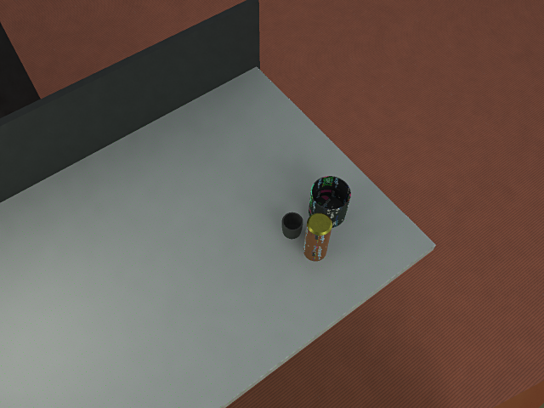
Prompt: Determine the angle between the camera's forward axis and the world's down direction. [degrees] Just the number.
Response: 31

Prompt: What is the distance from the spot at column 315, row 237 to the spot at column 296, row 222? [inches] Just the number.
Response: 6

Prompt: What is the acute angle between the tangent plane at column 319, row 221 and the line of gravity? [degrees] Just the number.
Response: 90

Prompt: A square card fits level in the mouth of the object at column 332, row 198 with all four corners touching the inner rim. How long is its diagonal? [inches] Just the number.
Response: 3

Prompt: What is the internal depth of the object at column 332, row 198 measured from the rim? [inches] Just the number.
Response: 3

